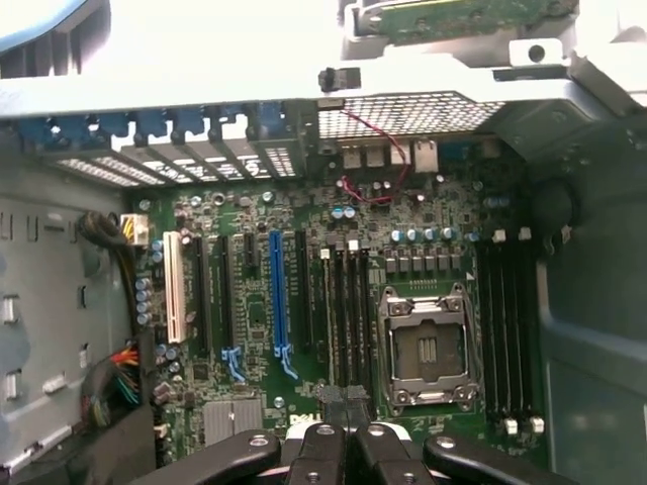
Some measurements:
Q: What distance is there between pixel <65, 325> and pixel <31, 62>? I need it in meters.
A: 0.250 meters
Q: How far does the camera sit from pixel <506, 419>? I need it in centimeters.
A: 30.7 centimeters
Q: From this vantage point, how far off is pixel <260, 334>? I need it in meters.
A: 0.320 meters
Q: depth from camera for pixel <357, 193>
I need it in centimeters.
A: 32.1 centimeters
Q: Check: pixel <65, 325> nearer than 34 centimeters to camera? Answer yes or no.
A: yes
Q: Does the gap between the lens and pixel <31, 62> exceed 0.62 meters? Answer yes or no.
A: no
